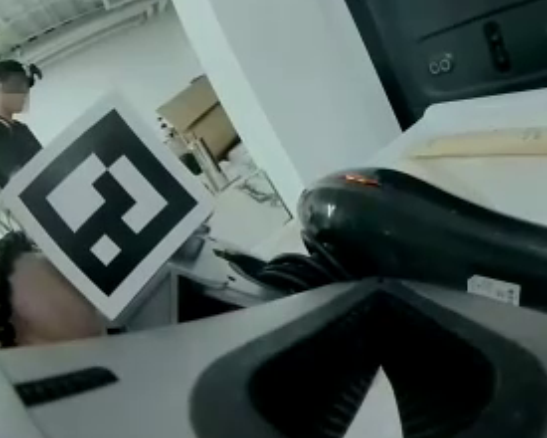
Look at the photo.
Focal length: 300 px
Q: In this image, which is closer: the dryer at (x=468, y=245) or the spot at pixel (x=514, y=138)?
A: the dryer at (x=468, y=245)
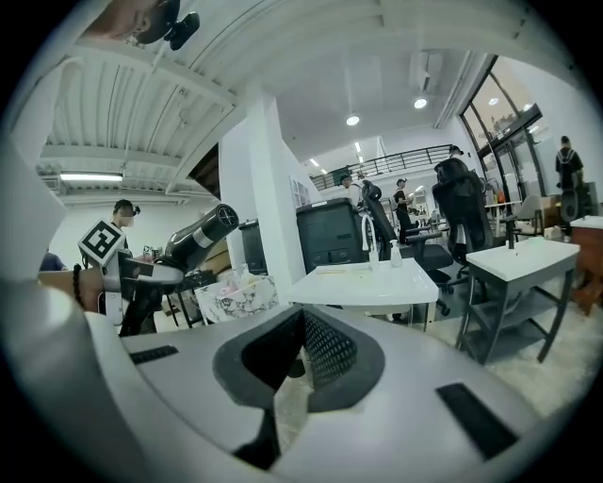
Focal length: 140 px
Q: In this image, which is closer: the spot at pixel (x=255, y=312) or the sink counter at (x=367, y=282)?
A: the sink counter at (x=367, y=282)
